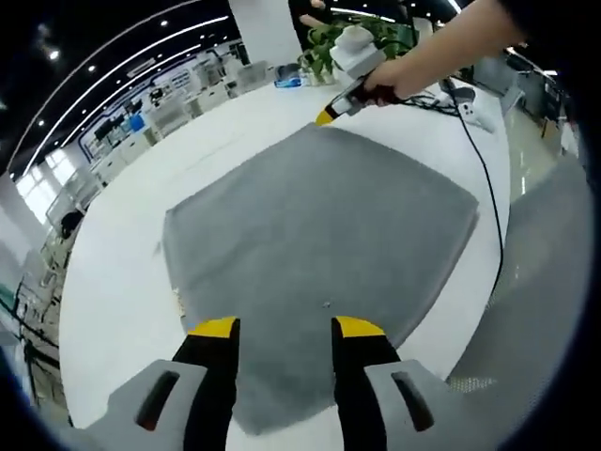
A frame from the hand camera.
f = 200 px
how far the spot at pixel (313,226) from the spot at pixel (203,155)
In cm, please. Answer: ~37.7cm
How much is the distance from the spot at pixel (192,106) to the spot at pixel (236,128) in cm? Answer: ~228.9cm
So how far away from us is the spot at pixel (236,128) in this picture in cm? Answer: ~51.6cm
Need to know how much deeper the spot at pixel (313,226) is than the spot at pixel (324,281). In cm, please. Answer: ~4.5cm
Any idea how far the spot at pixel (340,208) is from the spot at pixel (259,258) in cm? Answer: ~11.4cm
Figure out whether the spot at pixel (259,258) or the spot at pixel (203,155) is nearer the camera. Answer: the spot at pixel (259,258)
